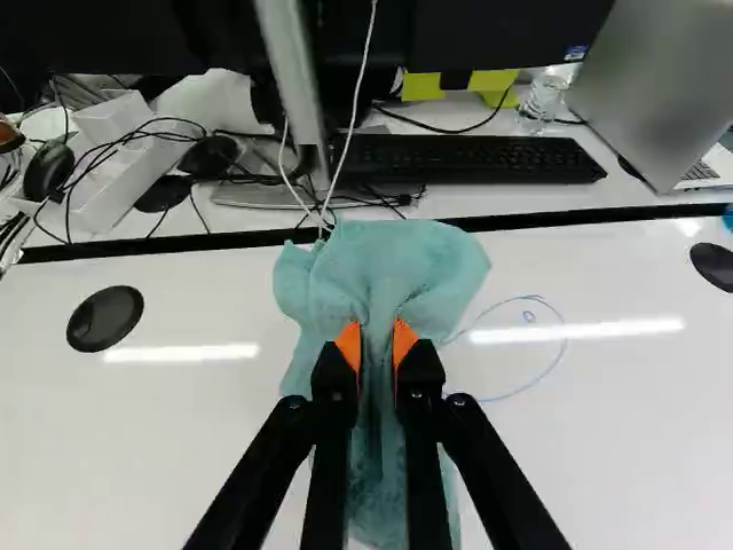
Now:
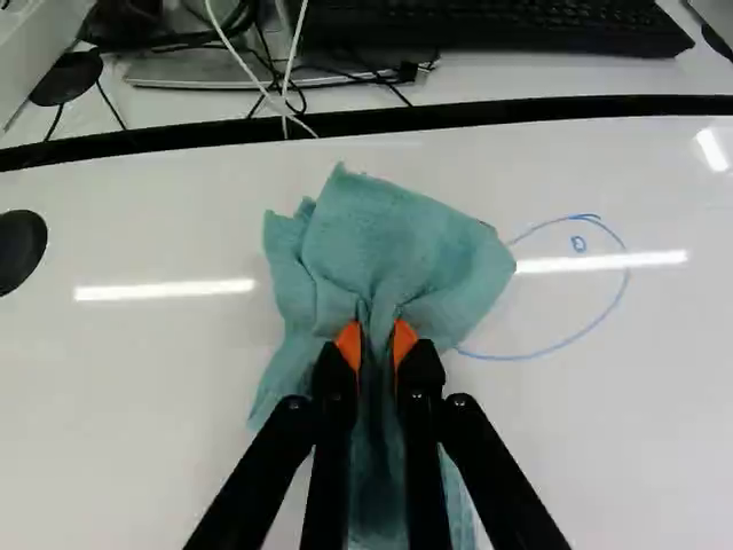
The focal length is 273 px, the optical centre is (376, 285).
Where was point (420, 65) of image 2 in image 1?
[412, 196]
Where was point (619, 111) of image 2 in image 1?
[555, 222]
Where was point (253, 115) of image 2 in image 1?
[299, 226]
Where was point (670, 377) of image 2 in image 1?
[606, 418]
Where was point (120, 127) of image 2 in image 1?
[206, 231]
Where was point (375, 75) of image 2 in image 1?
[382, 201]
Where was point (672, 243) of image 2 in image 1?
[600, 316]
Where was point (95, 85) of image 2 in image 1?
[188, 201]
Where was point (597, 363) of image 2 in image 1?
[547, 406]
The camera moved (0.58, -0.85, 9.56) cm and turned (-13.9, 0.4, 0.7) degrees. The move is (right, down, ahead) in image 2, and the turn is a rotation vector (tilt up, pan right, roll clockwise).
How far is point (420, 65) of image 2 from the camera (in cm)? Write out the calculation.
Match in image 1: (412, 196)
Lens distortion: small
Corrected for the turn = (412, 196) rotated by (13.9, -0.4, -0.7) degrees = (413, 114)
Shift in y = 114 - 65 = 49 px
Pixels from centre = 114 - 285 = -171 px
Depth = (focal length × move down - pixels from centre × move ahead) / shift = (273 × (-0.85) - (-171) × 9.56) / 49 = (-232.05 - (-1634.76)) / 49 = 1402.71 / 49 = 28.6 cm
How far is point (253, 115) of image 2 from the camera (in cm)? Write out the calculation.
Match in image 1: (299, 226)
Lens distortion: small
Corrected for the turn = (299, 226) rotated by (13.9, -0.4, -0.7) degrees = (289, 152)
Shift in y = 152 - 115 = 37 px
Pixels from centre = 152 - 285 = -133 px
Depth = (focal length × move down - pixels from centre × move ahead) / shift = (273 × (-0.85) - (-133) × 9.56) / 37 = (-232.05 - (-1271.48)) / 37 = 1039.43 / 37 = 28.1 cm
